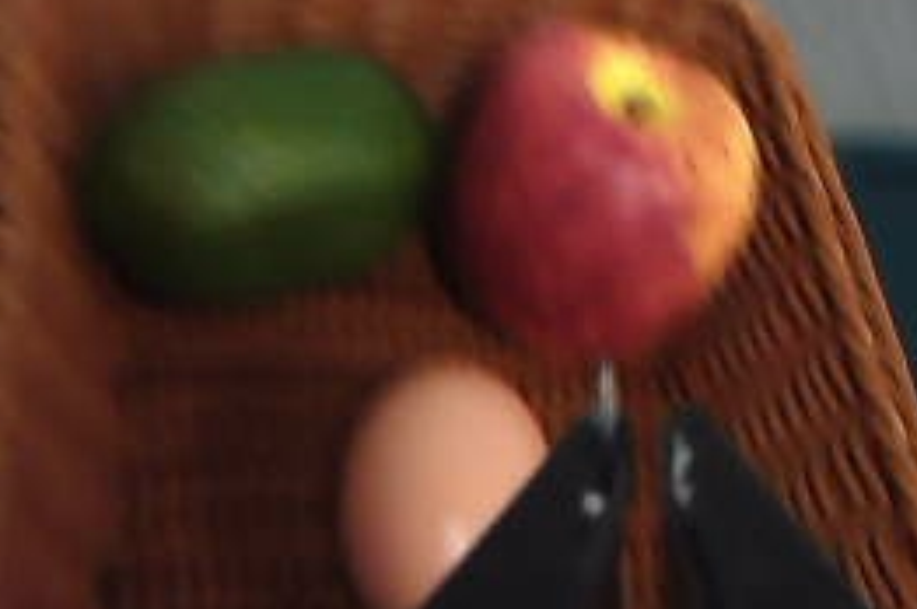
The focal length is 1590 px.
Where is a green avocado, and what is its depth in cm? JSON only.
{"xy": [250, 176], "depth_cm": 33.4}
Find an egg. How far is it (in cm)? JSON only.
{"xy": [446, 446], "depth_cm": 32.0}
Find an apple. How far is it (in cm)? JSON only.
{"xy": [607, 159], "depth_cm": 34.5}
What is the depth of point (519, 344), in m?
0.374
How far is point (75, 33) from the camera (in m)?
0.359
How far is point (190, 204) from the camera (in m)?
0.330
